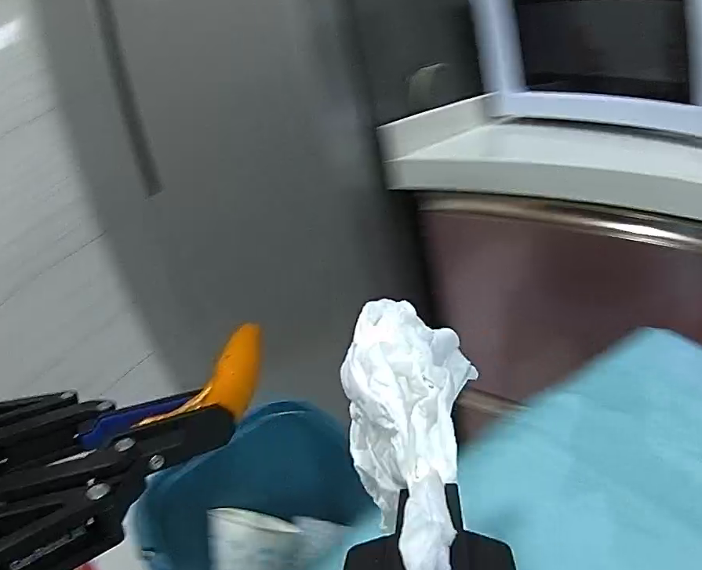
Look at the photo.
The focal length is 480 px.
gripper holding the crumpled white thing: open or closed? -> Closed on the white item
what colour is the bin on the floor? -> The bin is teal blue.
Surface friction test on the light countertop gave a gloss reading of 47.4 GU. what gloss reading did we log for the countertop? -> The countertop's gloss reading is 47.4 GU.
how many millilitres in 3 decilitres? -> 3 decilitres is 300 millilitres.
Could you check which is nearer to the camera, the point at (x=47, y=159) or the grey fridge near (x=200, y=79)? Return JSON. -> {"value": "grey fridge near (x=200, y=79)"}
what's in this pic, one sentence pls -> A kitchen-like scene with a crumpled white tissue or cloth held up in a black gripper, a bin with some items in it, and a counter behind.
